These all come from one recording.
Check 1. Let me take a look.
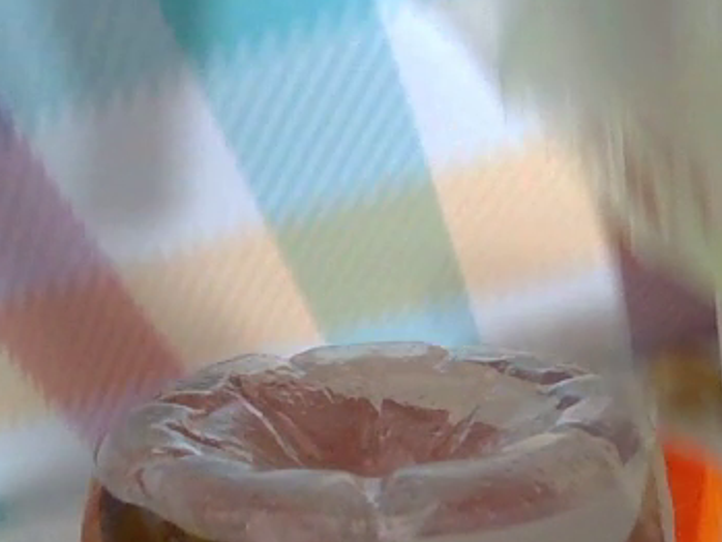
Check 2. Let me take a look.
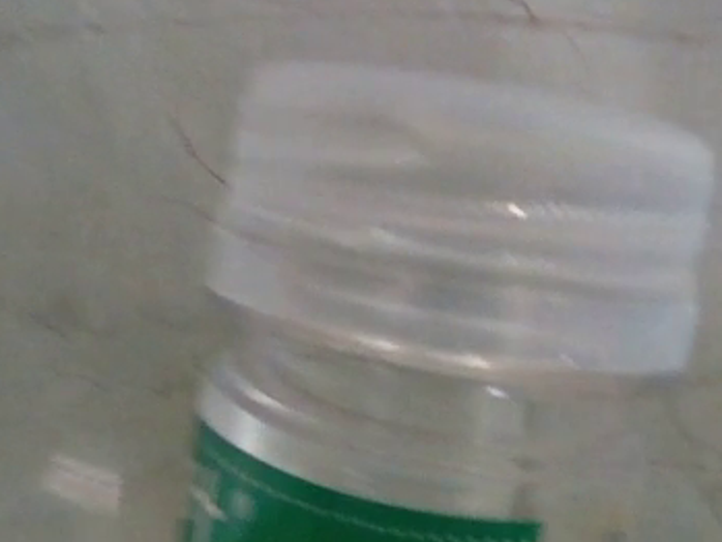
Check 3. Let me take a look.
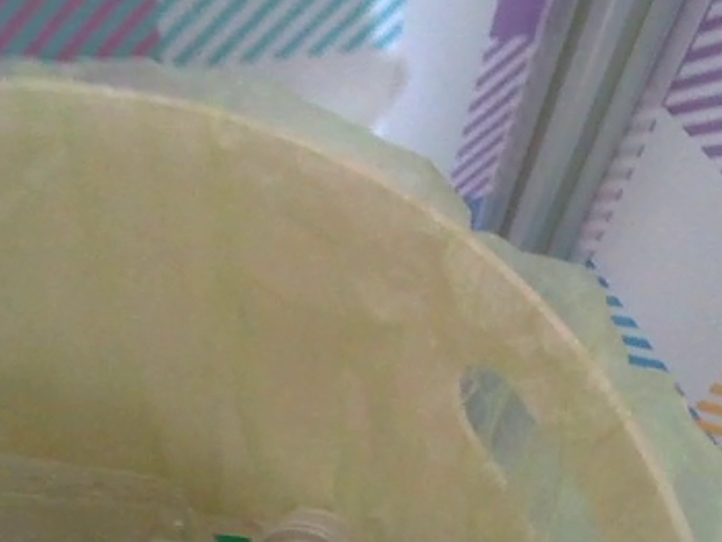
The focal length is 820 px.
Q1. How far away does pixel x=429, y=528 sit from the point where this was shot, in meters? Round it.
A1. 0.23 meters

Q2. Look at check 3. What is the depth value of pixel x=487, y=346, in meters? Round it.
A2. 0.19 meters

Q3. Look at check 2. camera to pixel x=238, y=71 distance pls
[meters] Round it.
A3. 0.10 meters

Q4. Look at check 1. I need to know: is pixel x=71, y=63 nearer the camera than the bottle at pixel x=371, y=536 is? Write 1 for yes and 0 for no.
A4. 0

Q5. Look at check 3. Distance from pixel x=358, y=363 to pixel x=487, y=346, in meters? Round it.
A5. 0.05 meters

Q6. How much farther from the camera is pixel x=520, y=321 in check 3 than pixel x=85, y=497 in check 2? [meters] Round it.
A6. 0.07 meters

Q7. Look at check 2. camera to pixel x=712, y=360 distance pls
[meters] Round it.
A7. 0.10 meters

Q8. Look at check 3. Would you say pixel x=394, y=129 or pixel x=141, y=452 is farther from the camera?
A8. pixel x=394, y=129

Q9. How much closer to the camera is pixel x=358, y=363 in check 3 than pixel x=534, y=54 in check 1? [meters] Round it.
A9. 0.15 meters

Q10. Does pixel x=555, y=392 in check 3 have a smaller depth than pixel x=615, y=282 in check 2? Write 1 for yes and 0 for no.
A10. 0

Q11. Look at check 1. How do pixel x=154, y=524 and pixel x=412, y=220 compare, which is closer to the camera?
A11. pixel x=154, y=524

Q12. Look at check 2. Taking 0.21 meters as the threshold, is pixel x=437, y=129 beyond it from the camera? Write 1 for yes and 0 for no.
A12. 0

